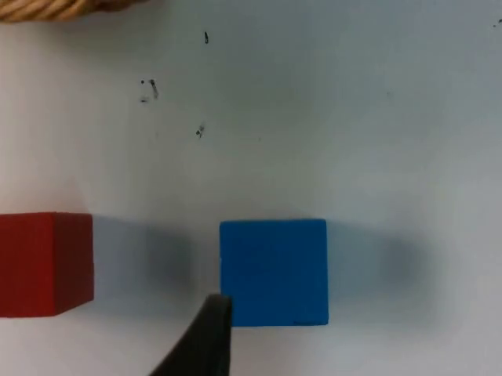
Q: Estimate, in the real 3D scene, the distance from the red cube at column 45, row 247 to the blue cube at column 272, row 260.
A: 106mm.
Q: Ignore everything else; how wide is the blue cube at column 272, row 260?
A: 49mm.
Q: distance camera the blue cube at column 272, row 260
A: 221mm.
